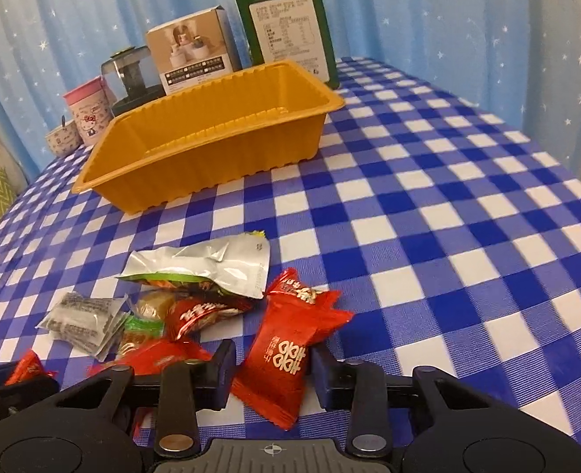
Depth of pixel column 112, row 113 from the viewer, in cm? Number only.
58.7
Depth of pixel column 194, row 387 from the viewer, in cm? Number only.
8.3
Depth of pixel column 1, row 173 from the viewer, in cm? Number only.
90.2
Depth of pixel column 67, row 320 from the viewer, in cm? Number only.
19.3
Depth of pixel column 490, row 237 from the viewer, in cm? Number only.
20.7
